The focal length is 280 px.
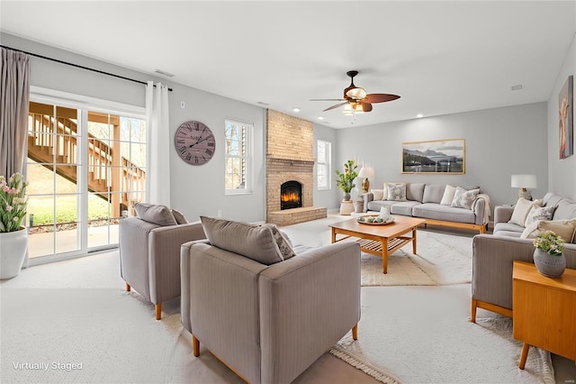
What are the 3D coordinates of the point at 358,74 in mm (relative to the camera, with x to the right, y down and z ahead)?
(1022, -1699, 4039)

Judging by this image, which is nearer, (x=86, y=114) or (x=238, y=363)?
(x=238, y=363)

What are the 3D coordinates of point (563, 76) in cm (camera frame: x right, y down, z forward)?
(351, -147, 355)

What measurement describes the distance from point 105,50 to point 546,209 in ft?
17.6

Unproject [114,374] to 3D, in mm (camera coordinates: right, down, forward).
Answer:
(-949, 998, 1529)

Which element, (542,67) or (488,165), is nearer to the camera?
(542,67)

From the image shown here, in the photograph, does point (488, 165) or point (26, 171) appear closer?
point (26, 171)

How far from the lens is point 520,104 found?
5.55m

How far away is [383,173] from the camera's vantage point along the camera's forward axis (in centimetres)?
752

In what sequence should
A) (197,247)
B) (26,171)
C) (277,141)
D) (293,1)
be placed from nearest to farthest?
(197,247) → (293,1) → (26,171) → (277,141)

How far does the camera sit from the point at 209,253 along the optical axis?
154cm

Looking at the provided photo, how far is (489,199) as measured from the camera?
18.6 ft

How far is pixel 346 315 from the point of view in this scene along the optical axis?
168 centimetres

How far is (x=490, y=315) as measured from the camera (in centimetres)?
219

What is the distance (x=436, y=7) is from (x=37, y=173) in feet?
15.6

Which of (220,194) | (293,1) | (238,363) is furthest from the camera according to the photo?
(220,194)

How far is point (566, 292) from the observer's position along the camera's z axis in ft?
4.76

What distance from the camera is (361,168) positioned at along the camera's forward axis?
7.93 metres

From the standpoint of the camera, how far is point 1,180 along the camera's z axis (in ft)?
9.58

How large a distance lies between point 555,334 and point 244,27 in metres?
3.36

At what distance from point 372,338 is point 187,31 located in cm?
329

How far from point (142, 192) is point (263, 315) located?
3.84 metres

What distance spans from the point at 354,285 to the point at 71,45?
409 centimetres
